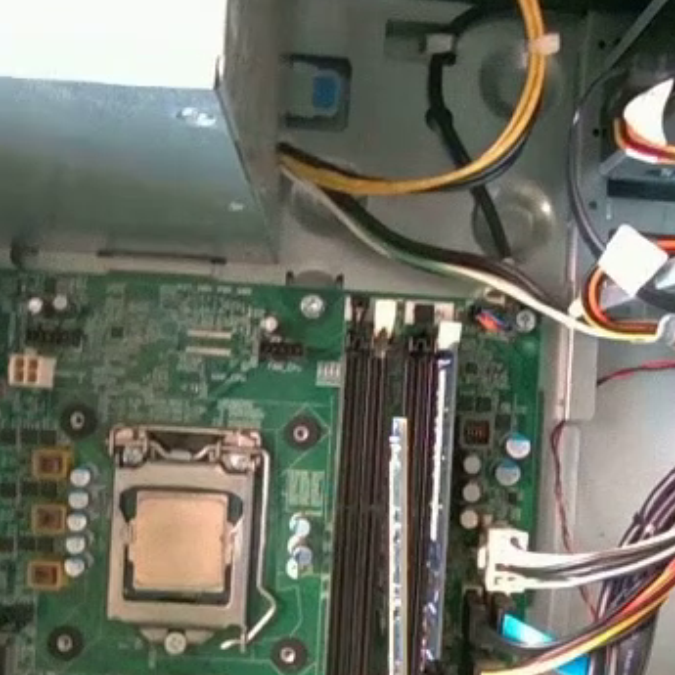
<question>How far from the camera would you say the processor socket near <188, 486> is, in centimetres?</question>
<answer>The camera sees the processor socket near <188, 486> at a depth of 25.9 cm.</answer>
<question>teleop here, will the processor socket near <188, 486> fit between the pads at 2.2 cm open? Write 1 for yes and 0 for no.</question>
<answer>0</answer>
